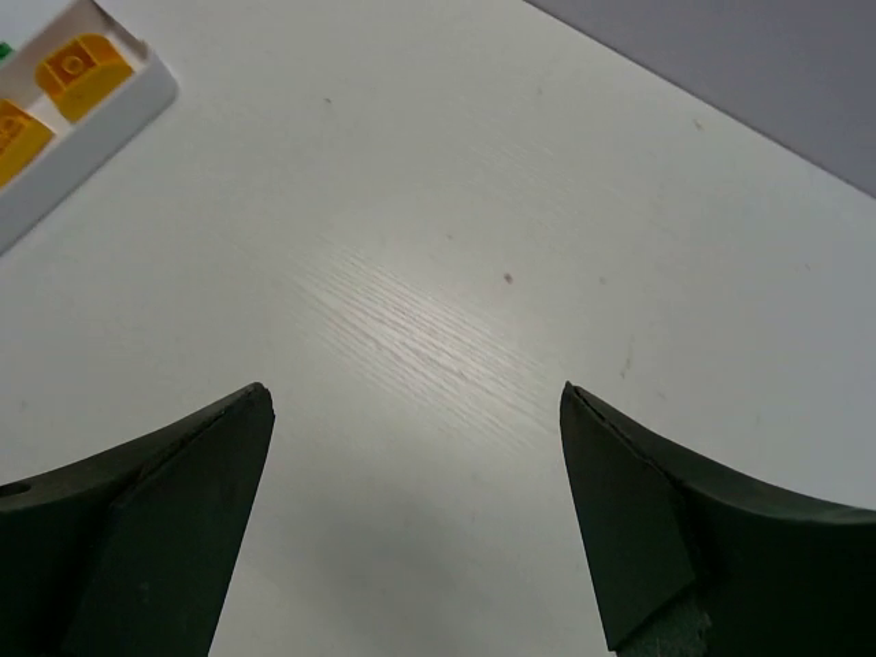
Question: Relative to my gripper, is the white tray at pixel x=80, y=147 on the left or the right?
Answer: Left.

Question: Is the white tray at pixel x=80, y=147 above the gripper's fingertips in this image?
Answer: Yes.

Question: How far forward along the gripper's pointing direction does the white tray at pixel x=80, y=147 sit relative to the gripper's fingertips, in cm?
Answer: Approx. 27.8 cm.

